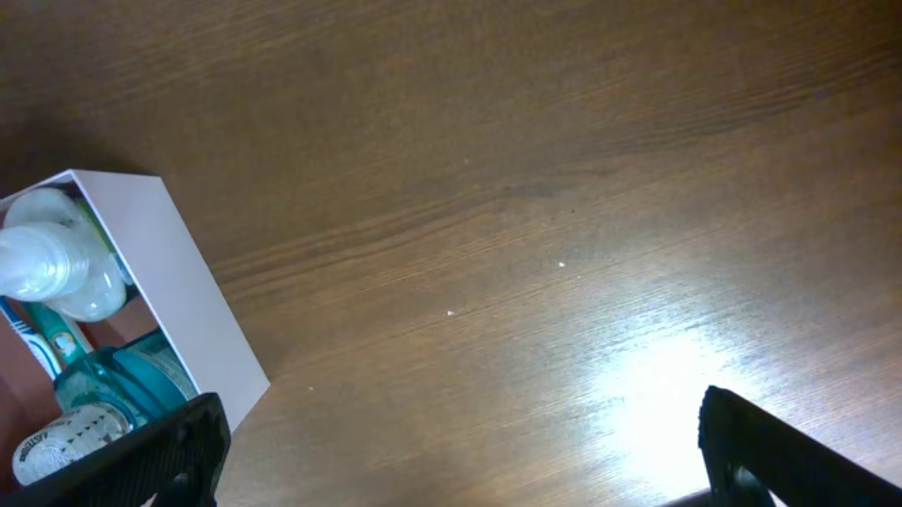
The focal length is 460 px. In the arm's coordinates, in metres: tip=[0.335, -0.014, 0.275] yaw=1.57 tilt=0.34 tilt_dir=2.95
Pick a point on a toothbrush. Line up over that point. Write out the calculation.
Toothbrush: at (42, 352)
Where the gripper would land: (425, 260)
Error right in the image ≈ -0.286 m
Error up in the image ≈ -0.066 m
Image right, in the arm's axes = (cos(yaw), sin(yaw)) = (cos(1.57), sin(1.57)) = (0.001, 1.000)
Image up, in the arm's axes = (-sin(yaw), cos(yaw)) = (-1.000, 0.001)
Move = error right × image right + error up × image up = -0.286 × (0.001, 1.000) + (-0.066) × (-1.000, 0.001) = (0.066, -0.286) m
Target = tip + move = (0.335, -0.014) + (0.066, -0.286) = (0.401, -0.300) m
Distance to move = √(0.066² + (-0.286)²) = 0.294 m
Already lined up (within 0.02 m)? 0.294 ≥ 0.02, so no
